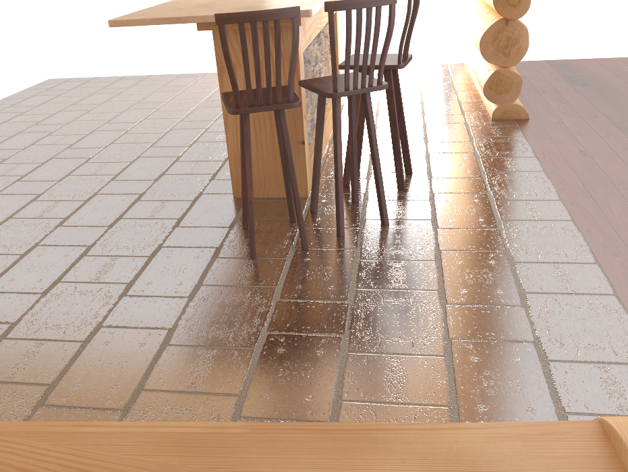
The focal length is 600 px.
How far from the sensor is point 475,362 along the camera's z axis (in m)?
2.48

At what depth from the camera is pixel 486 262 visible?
321cm

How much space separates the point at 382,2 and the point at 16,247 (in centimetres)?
262

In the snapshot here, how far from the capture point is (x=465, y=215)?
374cm

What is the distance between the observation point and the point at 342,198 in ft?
11.5

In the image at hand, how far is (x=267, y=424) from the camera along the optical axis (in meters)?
1.96

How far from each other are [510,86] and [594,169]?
1396 mm

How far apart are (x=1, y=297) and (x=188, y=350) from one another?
4.03 ft

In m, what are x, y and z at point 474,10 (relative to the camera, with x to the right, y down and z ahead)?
(1.65, -2.32, 6.18)

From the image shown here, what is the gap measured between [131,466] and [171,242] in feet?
7.28

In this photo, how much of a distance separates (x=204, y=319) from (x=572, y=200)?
246 cm

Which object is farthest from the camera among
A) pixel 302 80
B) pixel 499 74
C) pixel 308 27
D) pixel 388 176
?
pixel 499 74

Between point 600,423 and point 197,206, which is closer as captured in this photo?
point 600,423

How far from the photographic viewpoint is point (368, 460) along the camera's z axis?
1.80m

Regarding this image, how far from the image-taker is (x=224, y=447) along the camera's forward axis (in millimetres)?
1878

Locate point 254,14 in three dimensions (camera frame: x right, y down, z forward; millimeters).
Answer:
(-277, -1031, 2779)

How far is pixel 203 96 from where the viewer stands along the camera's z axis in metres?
7.06

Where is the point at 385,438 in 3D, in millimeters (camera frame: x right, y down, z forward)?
(223, 633, 1877)

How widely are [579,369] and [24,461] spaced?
201 centimetres

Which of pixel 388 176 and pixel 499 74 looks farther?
pixel 499 74

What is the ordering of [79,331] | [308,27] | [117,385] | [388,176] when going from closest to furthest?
[117,385], [79,331], [308,27], [388,176]

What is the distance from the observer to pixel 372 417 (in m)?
2.23
